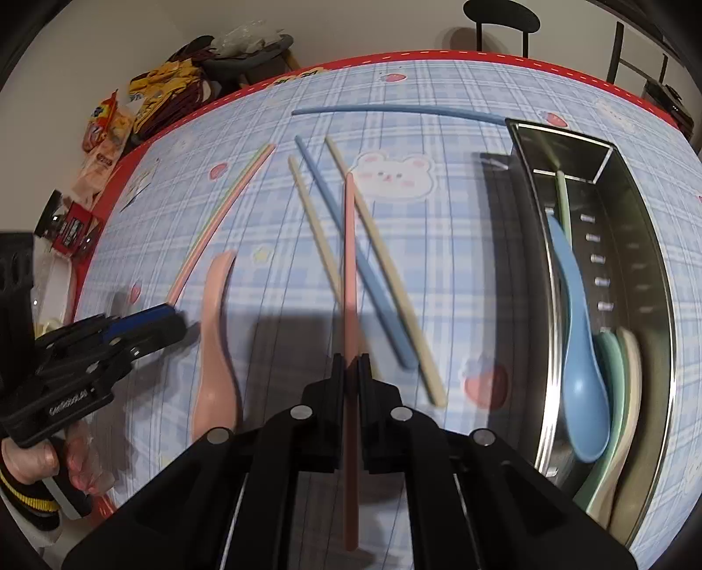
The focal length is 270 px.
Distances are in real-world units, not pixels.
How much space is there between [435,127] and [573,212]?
0.431 ft

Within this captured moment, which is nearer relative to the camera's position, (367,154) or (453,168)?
(453,168)

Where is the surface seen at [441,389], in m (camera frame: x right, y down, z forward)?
(0.047, 0.050, 0.126)

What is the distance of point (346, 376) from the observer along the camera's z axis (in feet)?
0.389

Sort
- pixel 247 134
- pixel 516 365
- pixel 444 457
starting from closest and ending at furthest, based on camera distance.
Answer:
pixel 444 457 → pixel 516 365 → pixel 247 134

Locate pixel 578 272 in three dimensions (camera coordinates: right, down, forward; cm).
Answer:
(12.1, -1.0, 10.4)

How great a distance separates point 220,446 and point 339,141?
23.1cm

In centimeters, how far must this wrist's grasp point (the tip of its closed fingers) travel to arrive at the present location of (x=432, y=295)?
5.9

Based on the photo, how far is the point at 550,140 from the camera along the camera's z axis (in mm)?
121

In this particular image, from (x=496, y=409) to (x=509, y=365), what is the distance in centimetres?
2.4

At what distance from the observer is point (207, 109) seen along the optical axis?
355 millimetres

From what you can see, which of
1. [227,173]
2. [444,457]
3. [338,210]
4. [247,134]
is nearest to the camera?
[444,457]

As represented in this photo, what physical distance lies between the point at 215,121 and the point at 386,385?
0.427m

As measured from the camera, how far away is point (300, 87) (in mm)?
277

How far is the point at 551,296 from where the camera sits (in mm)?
89

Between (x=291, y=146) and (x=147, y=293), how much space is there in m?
0.205

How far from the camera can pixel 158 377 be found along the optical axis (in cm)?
17.9

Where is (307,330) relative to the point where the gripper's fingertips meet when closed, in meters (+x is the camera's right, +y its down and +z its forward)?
(-0.025, -0.014, 0.028)

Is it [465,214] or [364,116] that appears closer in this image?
[465,214]

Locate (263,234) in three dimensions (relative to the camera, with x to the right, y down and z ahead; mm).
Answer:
(-65, -43, 194)

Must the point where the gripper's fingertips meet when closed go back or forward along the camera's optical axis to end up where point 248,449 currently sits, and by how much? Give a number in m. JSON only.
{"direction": "back", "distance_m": 0.061}

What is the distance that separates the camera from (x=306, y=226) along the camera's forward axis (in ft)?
0.605

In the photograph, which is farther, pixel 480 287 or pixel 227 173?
pixel 227 173

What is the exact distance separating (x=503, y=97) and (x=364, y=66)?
0.609 ft

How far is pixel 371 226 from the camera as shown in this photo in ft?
0.543

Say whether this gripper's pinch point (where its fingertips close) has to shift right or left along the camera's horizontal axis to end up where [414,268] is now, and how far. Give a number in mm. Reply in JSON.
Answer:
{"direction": "right", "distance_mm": 37}

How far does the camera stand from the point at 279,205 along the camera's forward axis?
0.200 metres
